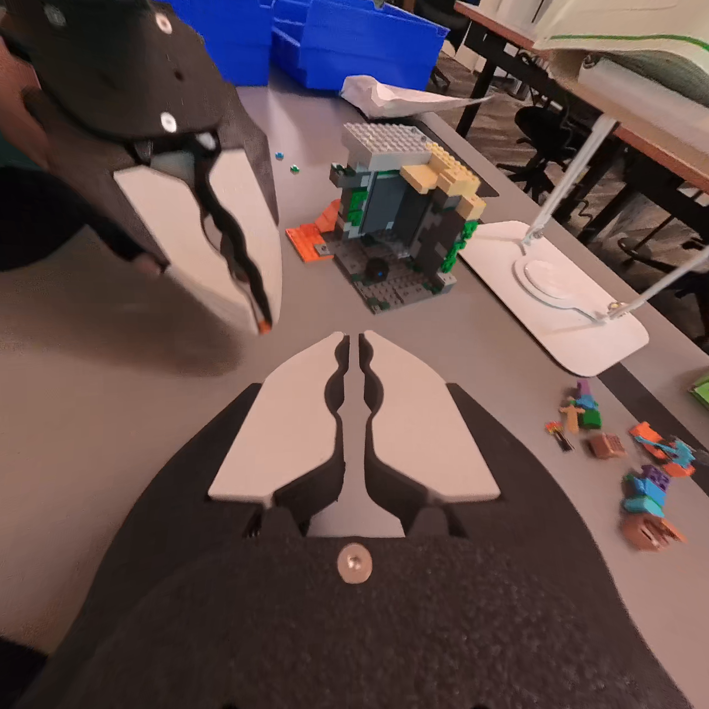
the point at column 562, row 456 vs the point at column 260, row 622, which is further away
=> the point at column 562, row 456
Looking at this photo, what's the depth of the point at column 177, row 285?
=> 24.1 cm
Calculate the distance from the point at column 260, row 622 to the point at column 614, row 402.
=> 34.6 cm
